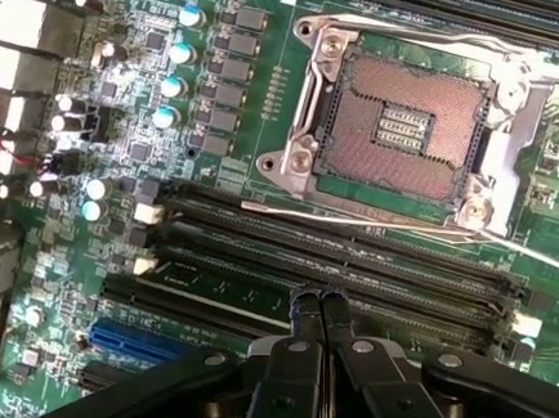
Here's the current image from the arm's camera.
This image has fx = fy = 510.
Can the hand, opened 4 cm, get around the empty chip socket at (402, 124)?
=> no
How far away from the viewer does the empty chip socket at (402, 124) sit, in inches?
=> 7.8
